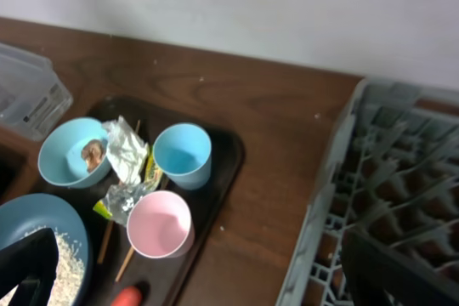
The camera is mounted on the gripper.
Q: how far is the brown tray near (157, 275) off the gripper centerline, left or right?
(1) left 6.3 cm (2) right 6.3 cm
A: 1
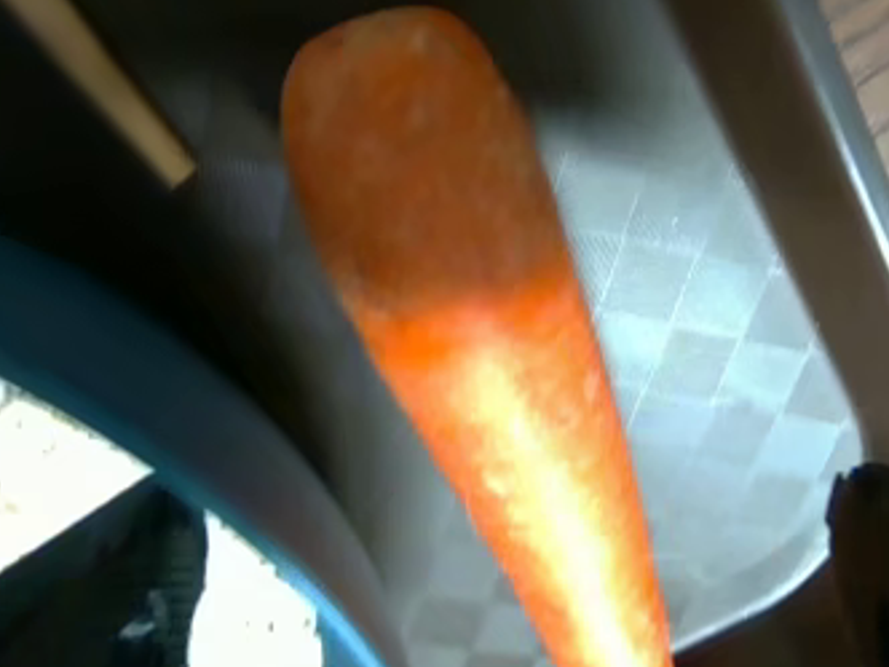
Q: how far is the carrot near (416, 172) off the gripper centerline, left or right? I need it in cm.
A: left 1.1 cm
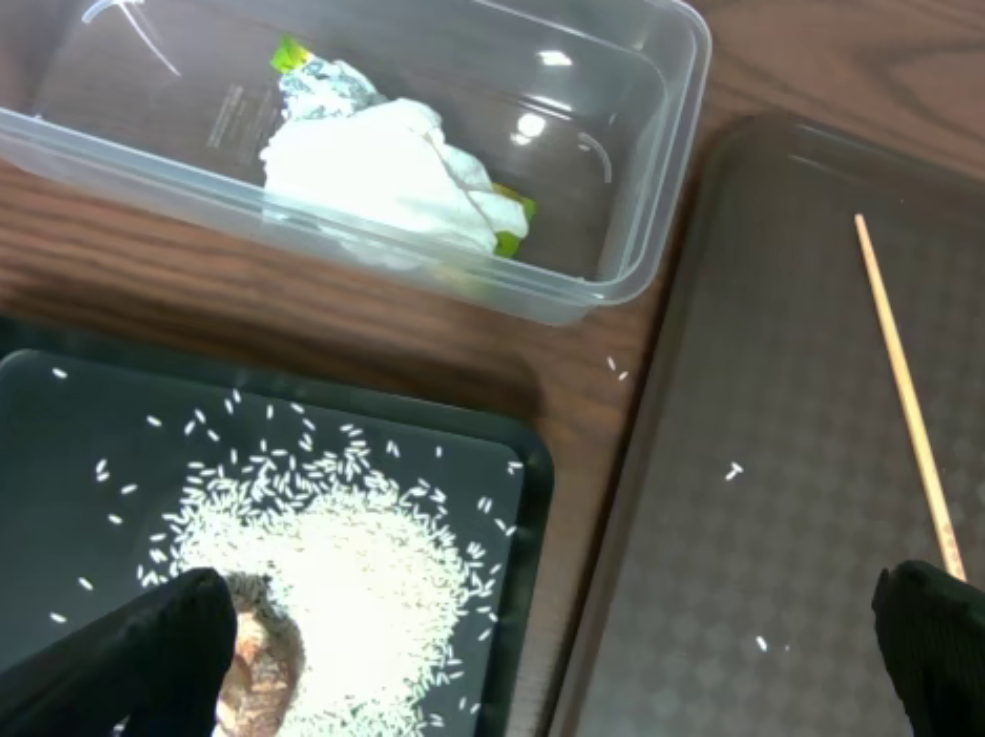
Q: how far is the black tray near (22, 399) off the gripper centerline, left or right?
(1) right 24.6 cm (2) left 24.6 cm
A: 2
